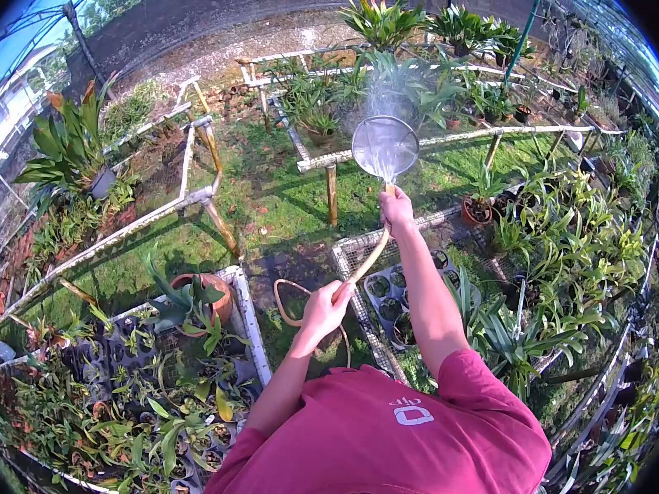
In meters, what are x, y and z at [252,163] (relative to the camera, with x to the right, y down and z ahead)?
(-0.688, -0.763, 2.136)

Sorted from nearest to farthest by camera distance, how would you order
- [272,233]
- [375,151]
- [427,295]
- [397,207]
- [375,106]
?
[427,295]
[397,207]
[375,151]
[375,106]
[272,233]

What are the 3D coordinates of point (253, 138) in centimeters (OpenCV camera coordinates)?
(-73.5, -107.3, 225.9)

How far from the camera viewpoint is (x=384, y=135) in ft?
2.178

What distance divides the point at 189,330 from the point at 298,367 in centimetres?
53.5

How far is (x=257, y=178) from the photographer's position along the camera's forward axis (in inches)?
80.82

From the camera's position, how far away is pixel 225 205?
190.1 centimetres

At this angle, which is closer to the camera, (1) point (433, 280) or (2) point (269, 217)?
(1) point (433, 280)

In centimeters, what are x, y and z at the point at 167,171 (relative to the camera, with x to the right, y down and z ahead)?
(-163.9, -78.6, 212.6)

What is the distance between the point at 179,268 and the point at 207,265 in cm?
27.7

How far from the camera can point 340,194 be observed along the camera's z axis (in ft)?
6.499

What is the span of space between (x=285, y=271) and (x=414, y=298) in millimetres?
1282

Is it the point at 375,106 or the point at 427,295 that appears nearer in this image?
the point at 427,295

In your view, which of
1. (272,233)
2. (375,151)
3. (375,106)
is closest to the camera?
(375,151)

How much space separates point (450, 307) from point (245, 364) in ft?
2.185

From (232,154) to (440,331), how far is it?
2390 millimetres

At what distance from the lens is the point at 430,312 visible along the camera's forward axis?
0.419 metres

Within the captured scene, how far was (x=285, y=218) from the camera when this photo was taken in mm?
1856

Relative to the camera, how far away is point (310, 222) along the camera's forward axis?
185.6 cm

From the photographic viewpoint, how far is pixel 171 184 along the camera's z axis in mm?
2101

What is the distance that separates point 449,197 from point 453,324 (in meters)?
1.803

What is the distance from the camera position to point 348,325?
58.09 inches

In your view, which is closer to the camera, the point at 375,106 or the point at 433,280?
the point at 433,280
